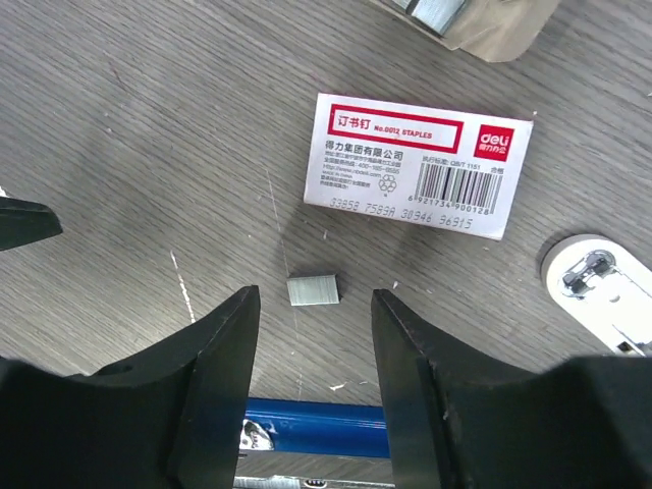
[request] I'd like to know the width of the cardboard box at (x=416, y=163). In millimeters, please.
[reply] Around 37 mm, I'd say.
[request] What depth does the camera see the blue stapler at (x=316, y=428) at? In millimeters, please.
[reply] It's about 186 mm away.
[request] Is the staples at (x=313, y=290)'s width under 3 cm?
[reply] yep
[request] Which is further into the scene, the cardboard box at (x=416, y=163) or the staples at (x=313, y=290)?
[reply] The more distant is the staples.
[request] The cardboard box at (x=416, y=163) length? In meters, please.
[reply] 0.068 m end to end.
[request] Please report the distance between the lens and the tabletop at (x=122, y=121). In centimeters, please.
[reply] Depth: 17.0 cm.
